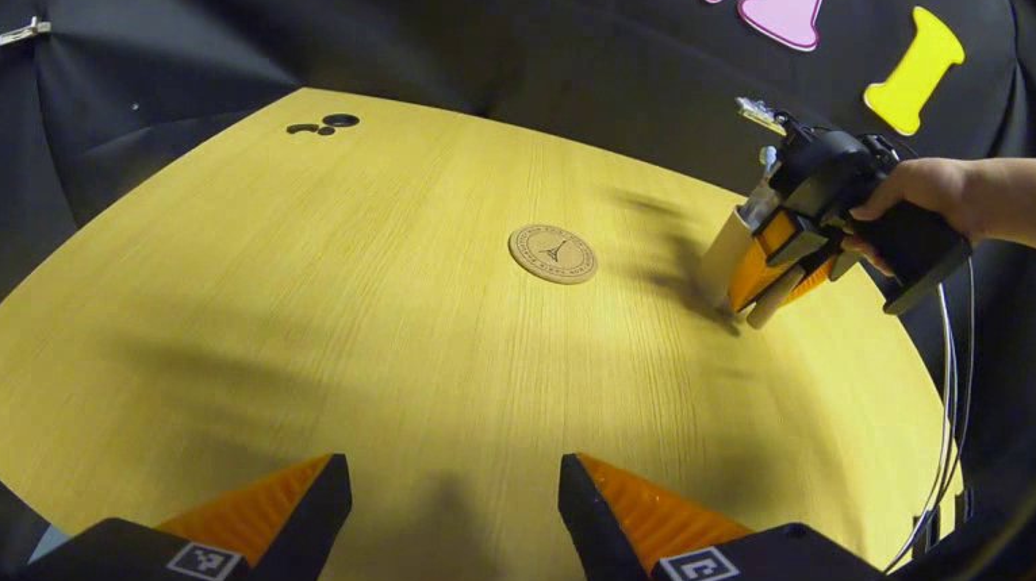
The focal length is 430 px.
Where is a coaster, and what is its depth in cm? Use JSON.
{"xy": [552, 253], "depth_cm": 42.8}
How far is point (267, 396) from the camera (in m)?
0.248
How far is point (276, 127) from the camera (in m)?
0.545
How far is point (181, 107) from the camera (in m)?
0.574
